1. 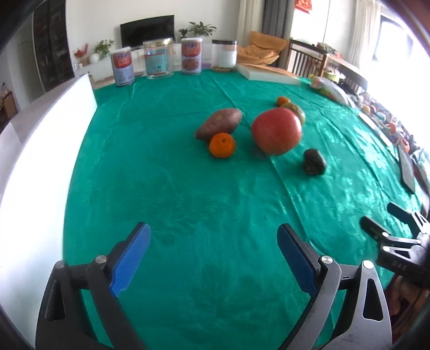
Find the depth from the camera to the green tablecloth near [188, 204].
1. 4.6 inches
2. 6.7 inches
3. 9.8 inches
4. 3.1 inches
2
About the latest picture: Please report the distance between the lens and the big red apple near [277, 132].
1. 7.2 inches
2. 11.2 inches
1
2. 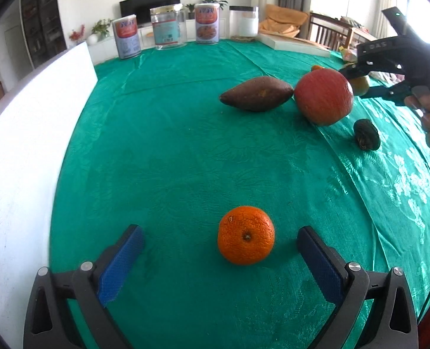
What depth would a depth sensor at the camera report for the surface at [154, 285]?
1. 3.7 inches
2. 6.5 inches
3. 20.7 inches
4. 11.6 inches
1
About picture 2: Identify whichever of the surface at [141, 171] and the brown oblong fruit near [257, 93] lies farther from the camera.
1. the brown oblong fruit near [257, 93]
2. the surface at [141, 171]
1
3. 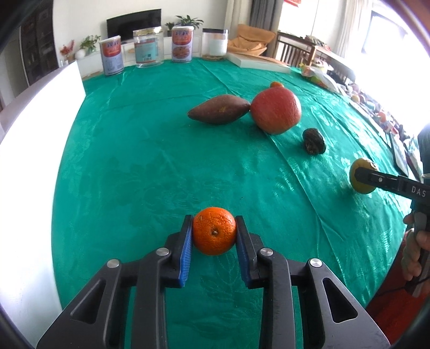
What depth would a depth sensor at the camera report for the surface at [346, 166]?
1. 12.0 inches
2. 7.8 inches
2
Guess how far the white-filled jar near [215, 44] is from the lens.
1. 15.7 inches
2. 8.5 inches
1
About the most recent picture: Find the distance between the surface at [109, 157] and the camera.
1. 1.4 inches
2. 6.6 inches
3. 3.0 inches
2
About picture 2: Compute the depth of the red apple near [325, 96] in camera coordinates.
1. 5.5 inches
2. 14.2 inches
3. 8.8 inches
1
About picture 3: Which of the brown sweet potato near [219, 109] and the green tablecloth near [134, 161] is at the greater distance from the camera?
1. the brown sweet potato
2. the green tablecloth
1
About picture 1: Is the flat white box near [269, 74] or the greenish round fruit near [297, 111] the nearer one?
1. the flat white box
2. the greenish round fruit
2
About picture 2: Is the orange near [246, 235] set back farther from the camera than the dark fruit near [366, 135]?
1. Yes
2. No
2
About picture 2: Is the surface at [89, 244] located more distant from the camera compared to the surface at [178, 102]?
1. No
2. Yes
1
